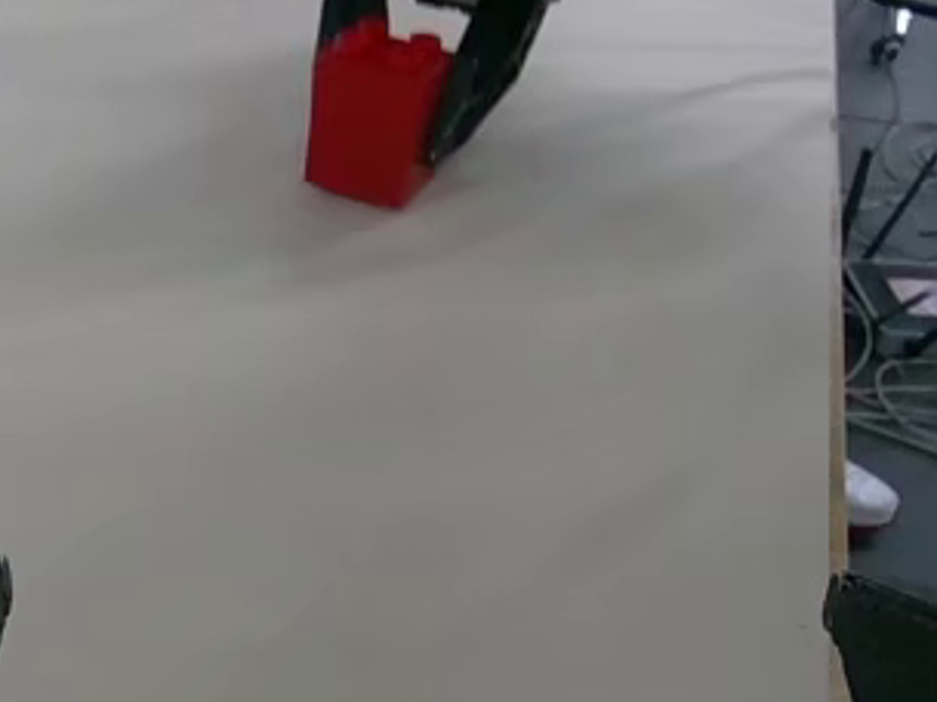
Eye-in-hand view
The red cube — depth (centimeters)? Use a full sentence.
From the lens, the red cube is about 33.6 cm away.
What gripper opening do I need for the red cube (centimeters)? Use a full sentence.
The real width of the red cube is roughly 3.4 cm.
